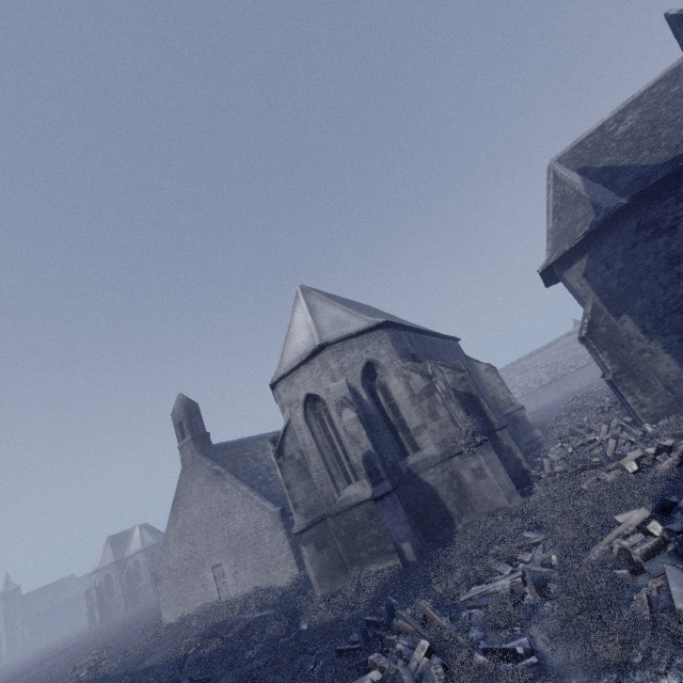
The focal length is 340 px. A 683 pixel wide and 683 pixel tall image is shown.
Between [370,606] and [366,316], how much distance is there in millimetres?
9561

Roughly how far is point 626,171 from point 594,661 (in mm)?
14842

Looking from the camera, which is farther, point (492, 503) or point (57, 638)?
point (57, 638)

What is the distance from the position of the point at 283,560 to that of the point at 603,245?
19.5 meters

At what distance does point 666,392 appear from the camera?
1238cm

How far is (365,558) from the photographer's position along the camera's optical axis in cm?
1097

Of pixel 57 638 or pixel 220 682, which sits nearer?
pixel 220 682

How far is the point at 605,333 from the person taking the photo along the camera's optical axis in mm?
13406

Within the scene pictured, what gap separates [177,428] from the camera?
23.5m

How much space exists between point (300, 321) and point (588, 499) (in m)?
11.3

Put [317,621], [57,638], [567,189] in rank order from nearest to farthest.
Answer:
[317,621] < [567,189] < [57,638]

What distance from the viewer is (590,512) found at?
7367 mm

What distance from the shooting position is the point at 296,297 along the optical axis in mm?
16531

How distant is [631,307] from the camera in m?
12.6

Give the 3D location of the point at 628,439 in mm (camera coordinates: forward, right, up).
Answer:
(10523, 8830, -3009)

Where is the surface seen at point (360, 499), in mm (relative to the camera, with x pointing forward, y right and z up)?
(11227, 614, -5210)

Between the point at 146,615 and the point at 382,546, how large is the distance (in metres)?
37.4

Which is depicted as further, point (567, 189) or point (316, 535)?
point (567, 189)

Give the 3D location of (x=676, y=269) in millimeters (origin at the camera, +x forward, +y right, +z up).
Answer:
(11102, 10876, 2342)

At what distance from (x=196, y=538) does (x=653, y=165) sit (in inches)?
1121

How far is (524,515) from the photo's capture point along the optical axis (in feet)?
31.0

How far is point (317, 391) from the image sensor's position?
1259 centimetres

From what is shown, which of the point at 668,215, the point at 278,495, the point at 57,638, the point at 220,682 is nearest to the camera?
the point at 220,682
